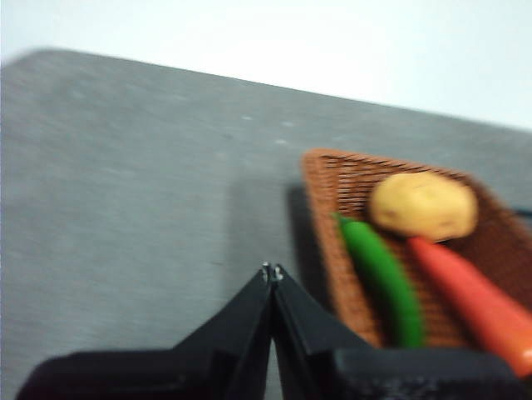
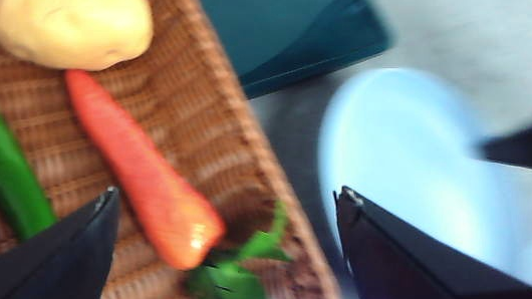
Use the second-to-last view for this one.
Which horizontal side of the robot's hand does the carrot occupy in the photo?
right
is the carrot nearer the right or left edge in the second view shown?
left
